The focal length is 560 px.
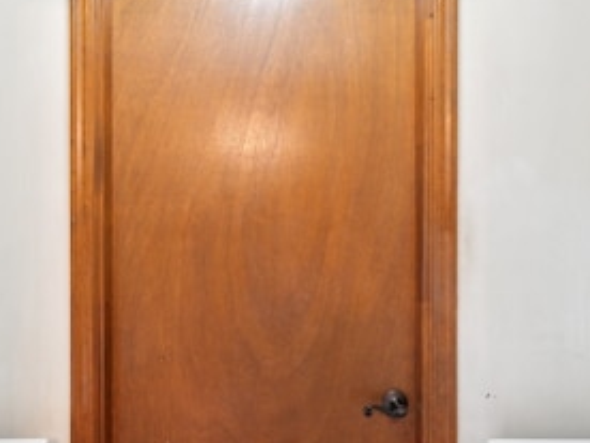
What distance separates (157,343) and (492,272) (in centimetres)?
87

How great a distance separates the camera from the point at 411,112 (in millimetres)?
1486

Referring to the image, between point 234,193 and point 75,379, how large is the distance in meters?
0.60

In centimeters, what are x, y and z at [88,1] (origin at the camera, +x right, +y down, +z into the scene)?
(-50, -53, 136)

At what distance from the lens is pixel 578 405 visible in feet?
4.66

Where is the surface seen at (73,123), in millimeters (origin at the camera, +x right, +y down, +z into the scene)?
(-539, -237, 1354)

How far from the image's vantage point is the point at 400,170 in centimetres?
148

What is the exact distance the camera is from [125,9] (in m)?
1.44

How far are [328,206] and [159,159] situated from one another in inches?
17.7

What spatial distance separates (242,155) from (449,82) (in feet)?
1.78

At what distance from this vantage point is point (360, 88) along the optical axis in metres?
1.47

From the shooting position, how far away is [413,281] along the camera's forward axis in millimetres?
1469

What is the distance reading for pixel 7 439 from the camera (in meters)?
1.32

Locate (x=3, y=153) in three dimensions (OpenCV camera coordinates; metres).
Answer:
(-0.72, -0.17, 1.36)

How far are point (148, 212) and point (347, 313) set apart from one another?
22.6 inches

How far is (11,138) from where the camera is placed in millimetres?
1364

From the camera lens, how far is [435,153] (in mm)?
1417

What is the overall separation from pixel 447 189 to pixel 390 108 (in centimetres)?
26
